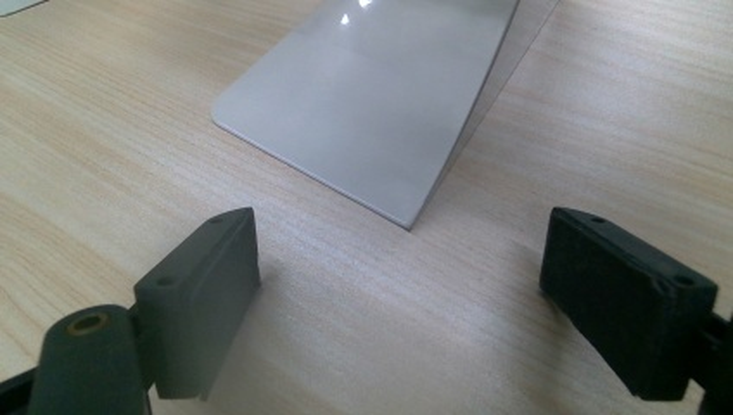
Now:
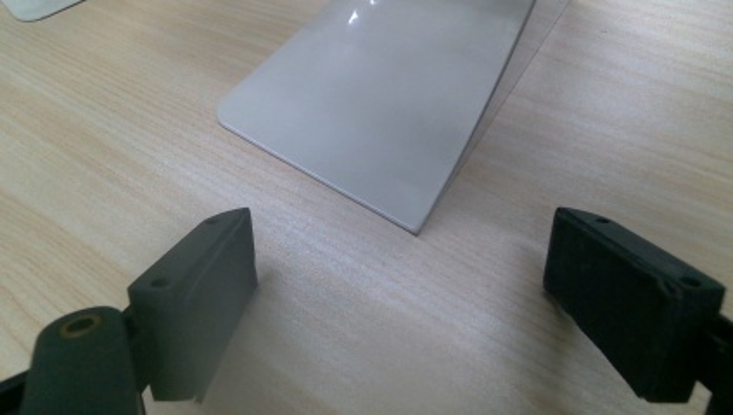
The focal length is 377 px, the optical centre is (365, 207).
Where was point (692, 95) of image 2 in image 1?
[680, 91]
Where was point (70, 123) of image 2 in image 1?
[64, 123]
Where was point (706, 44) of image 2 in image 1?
[694, 40]
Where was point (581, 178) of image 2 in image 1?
[572, 173]
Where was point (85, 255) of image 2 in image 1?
[80, 253]
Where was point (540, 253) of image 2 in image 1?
[532, 248]
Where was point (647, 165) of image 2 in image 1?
[636, 159]
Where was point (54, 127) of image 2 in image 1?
[49, 127]
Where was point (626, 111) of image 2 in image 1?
[616, 107]
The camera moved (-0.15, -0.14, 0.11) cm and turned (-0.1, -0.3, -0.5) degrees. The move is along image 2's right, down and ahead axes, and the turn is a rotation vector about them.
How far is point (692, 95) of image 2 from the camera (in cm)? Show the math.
Same point in image 1: (680, 91)
Lens distortion: small
Without the rotation = (680, 91) rotated by (0.1, 0.3, 0.5) degrees = (685, 93)
Shift in x = 685 - 692 = -7 px, too small to triangulate
Depth by eye ~ 13.5 cm
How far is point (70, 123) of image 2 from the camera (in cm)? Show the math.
Same point in image 1: (64, 123)
Lens distortion: small
Without the rotation = (64, 123) rotated by (0.1, 0.3, 0.5) degrees = (68, 120)
Shift in y = 120 - 123 = -3 px, too small to triangulate
Depth by eye ~ 13.3 cm
